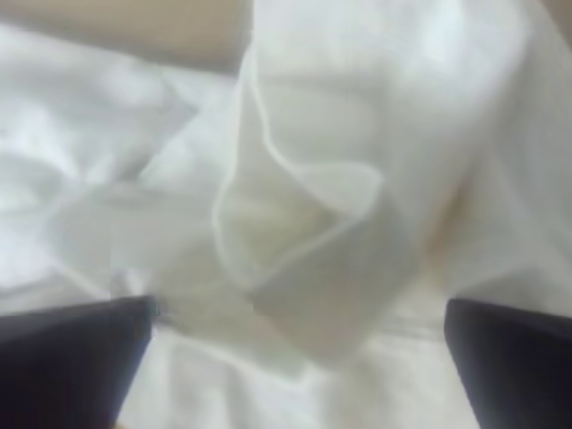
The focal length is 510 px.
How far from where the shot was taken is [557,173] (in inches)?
5.49

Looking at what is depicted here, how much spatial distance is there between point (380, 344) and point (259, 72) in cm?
8.0

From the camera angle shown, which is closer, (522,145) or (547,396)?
(547,396)

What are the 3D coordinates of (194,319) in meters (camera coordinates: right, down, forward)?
(-0.024, 0.027, 0.130)

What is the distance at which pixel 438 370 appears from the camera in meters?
0.132

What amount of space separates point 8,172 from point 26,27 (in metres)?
0.056

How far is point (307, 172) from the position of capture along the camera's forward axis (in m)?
0.123

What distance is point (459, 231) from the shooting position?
137 mm

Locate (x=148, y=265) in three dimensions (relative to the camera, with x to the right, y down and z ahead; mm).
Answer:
(-36, 14, 132)

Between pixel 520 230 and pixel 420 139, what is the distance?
0.042m

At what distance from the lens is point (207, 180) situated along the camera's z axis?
0.141m

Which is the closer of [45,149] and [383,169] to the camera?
[383,169]

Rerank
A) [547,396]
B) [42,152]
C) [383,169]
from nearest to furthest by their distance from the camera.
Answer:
[547,396] → [383,169] → [42,152]

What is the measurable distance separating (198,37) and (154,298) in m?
0.083

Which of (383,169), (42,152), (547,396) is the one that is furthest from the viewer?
(42,152)

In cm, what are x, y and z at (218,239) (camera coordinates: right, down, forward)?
(-1.6, 0.6, 12.4)

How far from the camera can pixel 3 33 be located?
162mm

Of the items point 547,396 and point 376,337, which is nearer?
point 547,396

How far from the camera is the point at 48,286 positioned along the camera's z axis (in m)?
0.141

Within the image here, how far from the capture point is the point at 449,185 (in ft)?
0.437

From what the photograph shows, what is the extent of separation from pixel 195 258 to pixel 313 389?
48 millimetres

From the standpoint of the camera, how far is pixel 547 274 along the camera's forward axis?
134mm

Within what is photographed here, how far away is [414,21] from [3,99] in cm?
13.8
